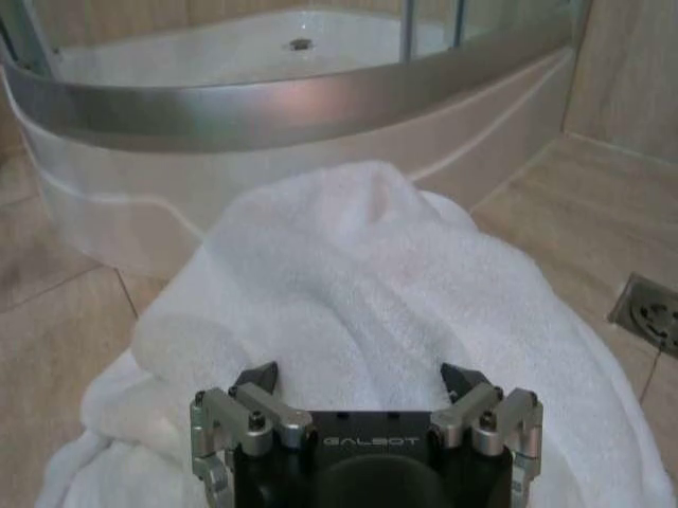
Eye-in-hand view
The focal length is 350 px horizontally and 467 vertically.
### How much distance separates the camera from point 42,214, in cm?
Roughly 63.7 cm.

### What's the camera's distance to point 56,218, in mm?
Estimated at 571 mm.

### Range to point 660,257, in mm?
Approximately 474 mm.

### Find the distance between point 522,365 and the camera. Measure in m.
About 0.211 m.

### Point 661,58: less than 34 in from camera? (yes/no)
yes

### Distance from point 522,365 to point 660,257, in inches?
Straight line: 16.8 in.

